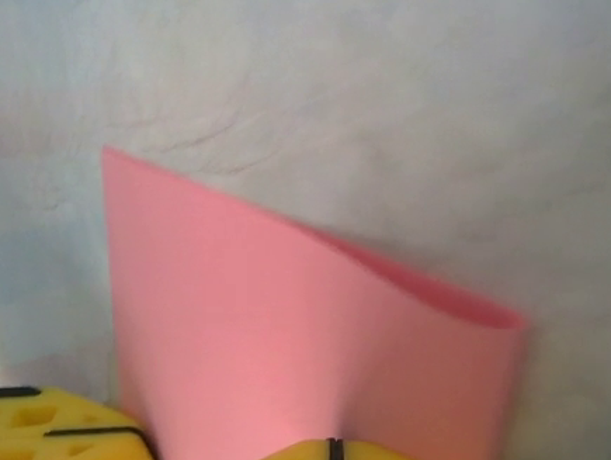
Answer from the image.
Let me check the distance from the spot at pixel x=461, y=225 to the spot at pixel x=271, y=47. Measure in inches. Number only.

1.5

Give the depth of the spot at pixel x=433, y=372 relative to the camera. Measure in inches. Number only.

3.0

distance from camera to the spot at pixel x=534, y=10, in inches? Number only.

2.3

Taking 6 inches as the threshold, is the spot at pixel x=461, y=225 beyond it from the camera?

No.

